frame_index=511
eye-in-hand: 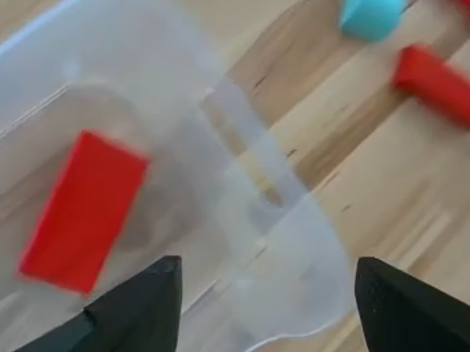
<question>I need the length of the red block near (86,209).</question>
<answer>About 2.4in.</answer>
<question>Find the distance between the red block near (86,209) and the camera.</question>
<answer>About 6.8in.</answer>
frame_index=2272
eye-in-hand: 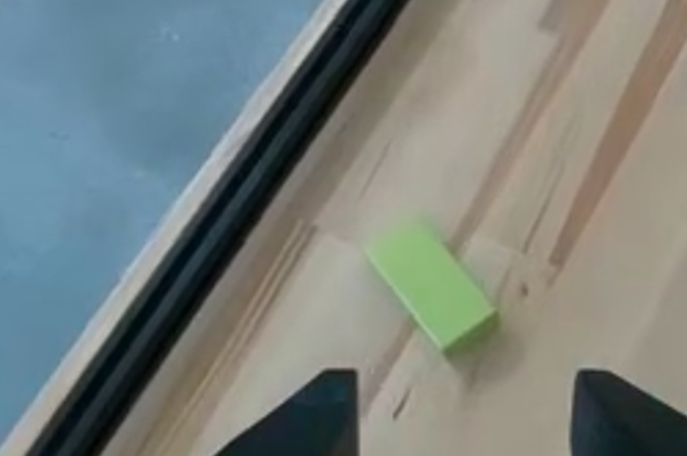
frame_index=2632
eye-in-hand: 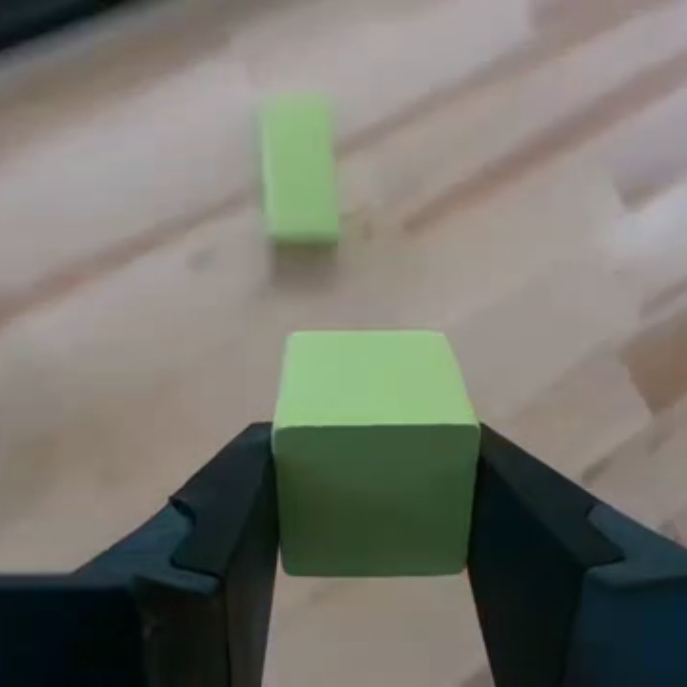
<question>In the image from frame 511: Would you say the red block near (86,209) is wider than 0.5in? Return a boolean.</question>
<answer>True</answer>
